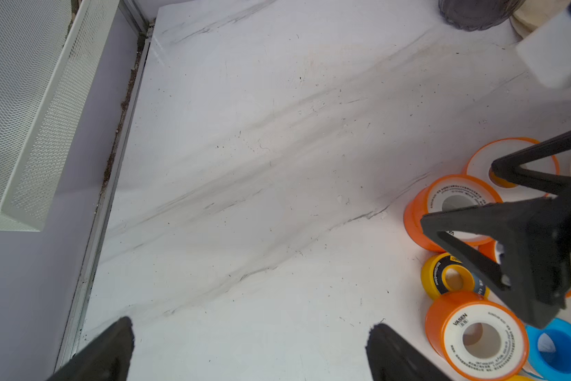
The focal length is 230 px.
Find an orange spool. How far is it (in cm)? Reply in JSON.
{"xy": [474, 332], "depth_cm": 22.8}
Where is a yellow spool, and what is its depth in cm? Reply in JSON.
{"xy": [447, 275], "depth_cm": 24.9}
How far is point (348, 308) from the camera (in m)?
0.269
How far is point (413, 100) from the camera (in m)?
0.332
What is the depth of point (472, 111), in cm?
31.2
